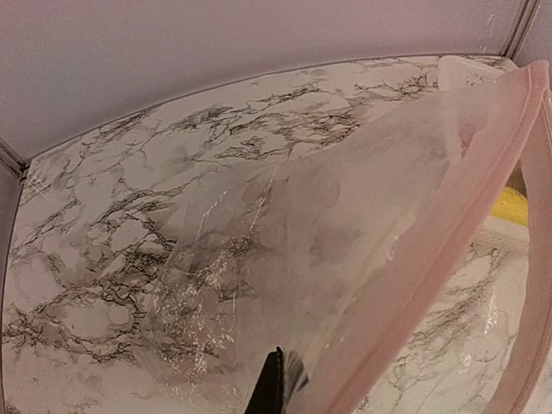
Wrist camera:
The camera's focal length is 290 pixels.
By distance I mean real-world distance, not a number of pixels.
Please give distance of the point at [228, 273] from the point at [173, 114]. 29.1 centimetres
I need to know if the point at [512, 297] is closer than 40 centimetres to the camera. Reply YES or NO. YES
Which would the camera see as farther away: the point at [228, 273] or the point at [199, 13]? the point at [199, 13]
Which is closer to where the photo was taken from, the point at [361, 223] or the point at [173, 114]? the point at [361, 223]
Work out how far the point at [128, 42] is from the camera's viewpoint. 36.9 centimetres
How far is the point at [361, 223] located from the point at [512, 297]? 21.2 centimetres
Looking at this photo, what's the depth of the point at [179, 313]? 28.8 centimetres
